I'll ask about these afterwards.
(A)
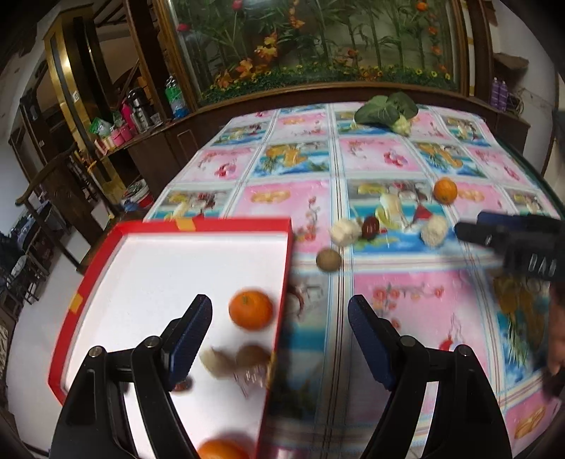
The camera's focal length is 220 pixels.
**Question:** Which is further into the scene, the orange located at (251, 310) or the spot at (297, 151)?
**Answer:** the spot at (297, 151)

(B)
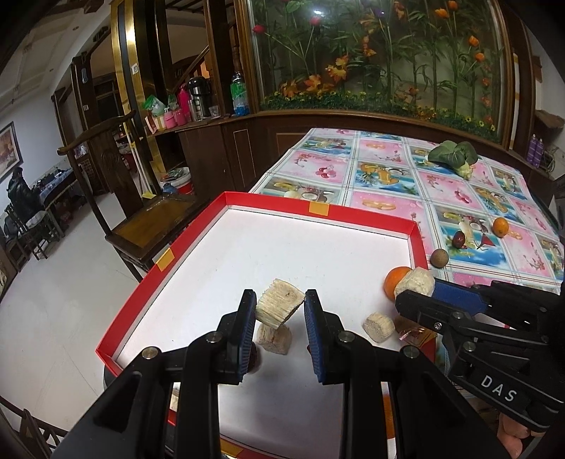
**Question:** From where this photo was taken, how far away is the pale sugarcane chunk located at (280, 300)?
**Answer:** roughly 10.8 centimetres

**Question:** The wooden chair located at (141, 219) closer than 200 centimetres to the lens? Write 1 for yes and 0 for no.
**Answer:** 1

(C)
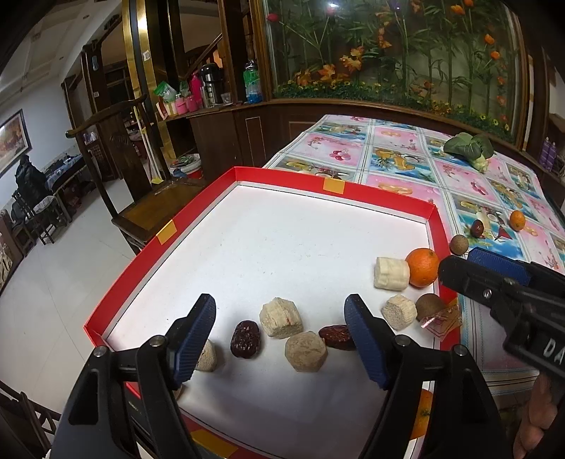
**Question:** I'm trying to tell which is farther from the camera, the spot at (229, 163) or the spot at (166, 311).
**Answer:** the spot at (229, 163)

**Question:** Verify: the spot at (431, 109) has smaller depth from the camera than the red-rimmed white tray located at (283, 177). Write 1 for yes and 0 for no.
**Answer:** 0

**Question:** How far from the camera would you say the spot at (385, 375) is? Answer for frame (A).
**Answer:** roughly 6.0 centimetres

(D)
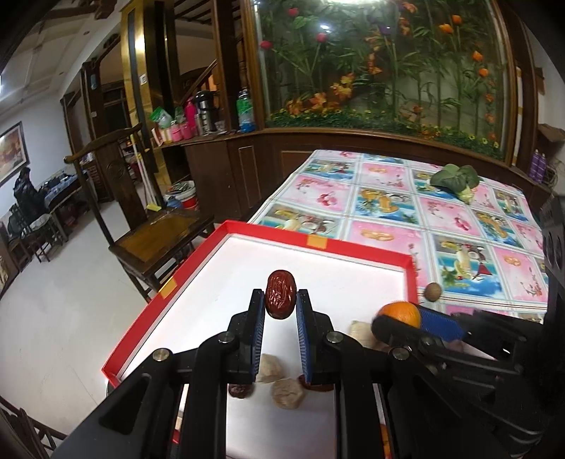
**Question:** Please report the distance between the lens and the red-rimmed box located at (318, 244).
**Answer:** roughly 27.4 centimetres

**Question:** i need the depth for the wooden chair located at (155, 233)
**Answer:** roughly 87.7 centimetres

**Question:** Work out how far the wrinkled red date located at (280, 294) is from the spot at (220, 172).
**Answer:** roughly 151.7 centimetres

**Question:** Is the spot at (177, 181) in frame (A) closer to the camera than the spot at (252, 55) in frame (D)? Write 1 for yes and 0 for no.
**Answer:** 1

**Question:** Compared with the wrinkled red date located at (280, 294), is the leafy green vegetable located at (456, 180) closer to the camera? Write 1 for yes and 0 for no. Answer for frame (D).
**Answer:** 0

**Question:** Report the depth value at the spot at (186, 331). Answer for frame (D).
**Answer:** roughly 19.6 centimetres

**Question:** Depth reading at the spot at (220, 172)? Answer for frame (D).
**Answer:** roughly 147.7 centimetres

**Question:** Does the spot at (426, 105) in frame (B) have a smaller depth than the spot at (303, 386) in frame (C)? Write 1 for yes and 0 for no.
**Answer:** 0

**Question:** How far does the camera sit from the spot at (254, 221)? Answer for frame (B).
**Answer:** roughly 28.4 centimetres

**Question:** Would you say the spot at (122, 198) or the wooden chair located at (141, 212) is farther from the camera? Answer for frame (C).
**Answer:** the spot at (122, 198)

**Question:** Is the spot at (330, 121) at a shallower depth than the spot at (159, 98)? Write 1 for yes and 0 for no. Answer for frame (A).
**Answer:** 1

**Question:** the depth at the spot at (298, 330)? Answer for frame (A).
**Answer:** roughly 16.0 centimetres

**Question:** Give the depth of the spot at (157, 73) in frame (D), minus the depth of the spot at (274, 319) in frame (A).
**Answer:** 113.0 centimetres

